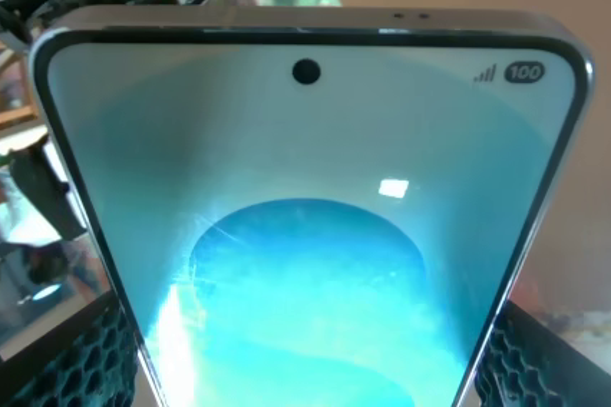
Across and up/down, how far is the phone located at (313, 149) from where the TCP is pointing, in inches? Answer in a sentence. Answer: The in-plane displacement between the gripper axis and the phone amounts to 0.1 inches right and 1.7 inches up.
